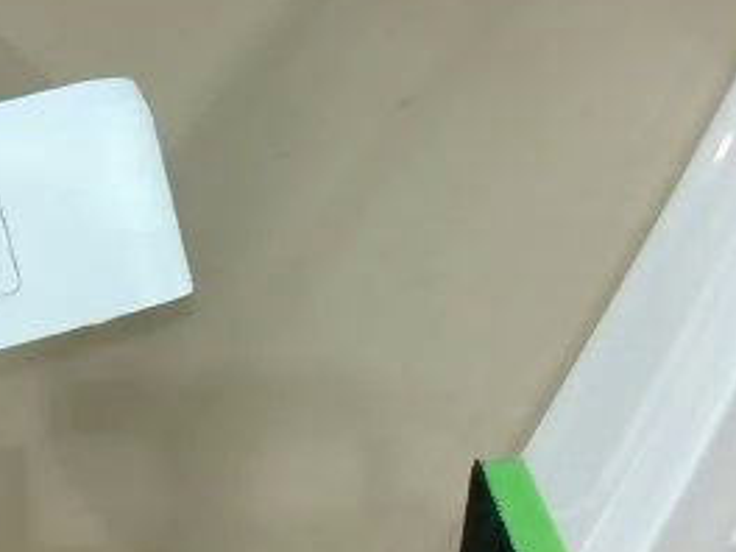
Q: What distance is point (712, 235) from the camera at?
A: 25.4 centimetres
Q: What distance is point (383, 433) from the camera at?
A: 28.0 centimetres
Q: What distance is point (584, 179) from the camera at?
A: 30.8 centimetres
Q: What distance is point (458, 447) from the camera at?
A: 28.7 centimetres
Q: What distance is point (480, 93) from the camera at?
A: 29.9 centimetres
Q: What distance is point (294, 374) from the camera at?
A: 27.3 centimetres
